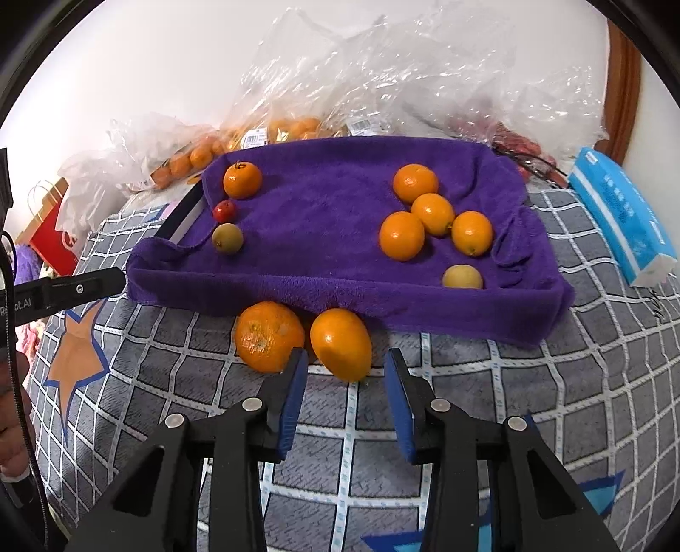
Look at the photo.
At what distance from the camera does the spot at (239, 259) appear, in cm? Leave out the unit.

20.6

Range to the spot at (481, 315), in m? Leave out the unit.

0.129

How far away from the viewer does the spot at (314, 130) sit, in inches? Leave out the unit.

12.4

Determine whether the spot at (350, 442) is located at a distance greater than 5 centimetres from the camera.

yes

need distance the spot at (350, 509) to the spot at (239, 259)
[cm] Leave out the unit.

19.7

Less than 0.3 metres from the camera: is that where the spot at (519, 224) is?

yes

